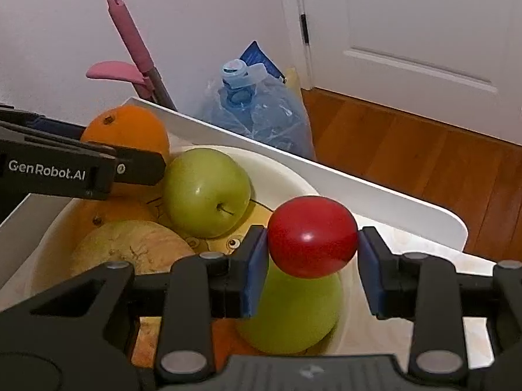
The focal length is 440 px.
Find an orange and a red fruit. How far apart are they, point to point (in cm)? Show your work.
Orange: pixel (130, 126), depth ≈ 23.6 cm
Red fruit: pixel (311, 231), depth ≈ 13.4 cm
Offset in the image plane ≈ 10.9 cm
Depth offset = 23.6 − 13.4 = 10.2 cm
Distance = √(offset in the image plane² + depth offset²) = √(10.9² + 10.2²) = 14.9 cm
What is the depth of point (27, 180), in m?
0.15
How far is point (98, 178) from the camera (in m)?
0.18
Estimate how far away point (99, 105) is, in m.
0.86
